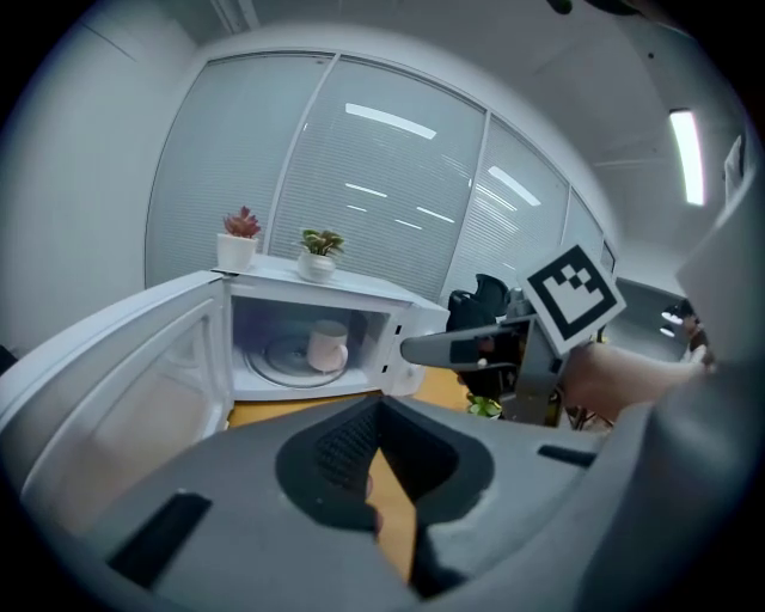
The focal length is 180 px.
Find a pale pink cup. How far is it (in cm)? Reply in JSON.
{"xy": [326, 347], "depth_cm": 35.4}
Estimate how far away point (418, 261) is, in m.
1.05
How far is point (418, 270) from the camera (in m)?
1.07
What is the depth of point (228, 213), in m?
0.77
